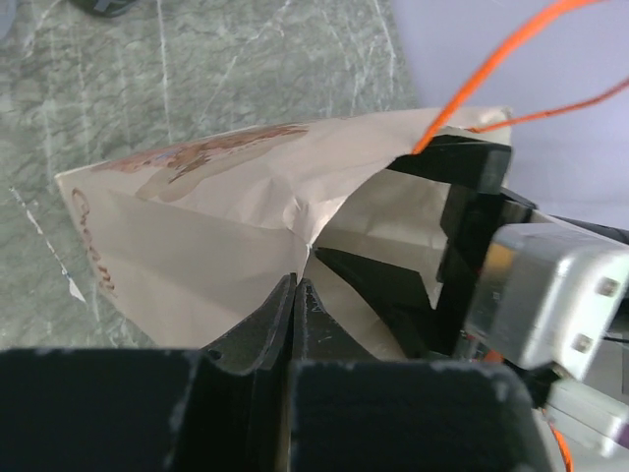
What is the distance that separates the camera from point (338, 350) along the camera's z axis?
0.258 ft

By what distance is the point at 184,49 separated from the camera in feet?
1.296

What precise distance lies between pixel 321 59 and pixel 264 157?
0.416 m

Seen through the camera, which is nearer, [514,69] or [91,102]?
[91,102]

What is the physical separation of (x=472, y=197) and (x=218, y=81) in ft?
1.067

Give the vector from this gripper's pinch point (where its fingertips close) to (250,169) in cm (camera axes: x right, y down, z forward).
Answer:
(-2.2, -4.8, 1.8)

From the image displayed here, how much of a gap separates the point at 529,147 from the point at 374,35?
1.043 ft

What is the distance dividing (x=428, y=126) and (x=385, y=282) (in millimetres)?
99

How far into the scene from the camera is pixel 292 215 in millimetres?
143

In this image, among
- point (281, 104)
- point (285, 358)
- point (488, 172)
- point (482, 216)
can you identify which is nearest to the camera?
point (285, 358)

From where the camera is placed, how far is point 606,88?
54.0 cm

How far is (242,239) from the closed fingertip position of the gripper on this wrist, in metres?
0.029

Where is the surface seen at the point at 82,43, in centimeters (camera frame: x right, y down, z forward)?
(-20.2, -17.0, 33.3)

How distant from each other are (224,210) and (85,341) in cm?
26.2

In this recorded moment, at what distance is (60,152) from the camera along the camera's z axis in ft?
1.058

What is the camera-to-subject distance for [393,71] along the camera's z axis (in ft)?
2.097

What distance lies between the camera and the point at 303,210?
141 millimetres

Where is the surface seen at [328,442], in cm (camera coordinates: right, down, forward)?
(0.1, 1.6, 2.9)

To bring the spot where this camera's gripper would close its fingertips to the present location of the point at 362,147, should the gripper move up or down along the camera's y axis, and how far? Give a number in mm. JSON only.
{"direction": "up", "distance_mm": 58}

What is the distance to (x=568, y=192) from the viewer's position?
638 mm

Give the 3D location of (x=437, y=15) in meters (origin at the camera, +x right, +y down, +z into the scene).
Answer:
(0.208, -0.373, 0.637)

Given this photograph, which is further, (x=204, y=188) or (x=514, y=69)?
(x=514, y=69)

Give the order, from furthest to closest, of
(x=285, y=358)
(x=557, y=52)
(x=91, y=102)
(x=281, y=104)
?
(x=557, y=52)
(x=281, y=104)
(x=91, y=102)
(x=285, y=358)

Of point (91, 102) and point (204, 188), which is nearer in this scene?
point (204, 188)

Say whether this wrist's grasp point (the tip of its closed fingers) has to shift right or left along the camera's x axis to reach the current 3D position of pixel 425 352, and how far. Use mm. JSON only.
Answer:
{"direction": "right", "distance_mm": 61}

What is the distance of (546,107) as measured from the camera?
59.9cm
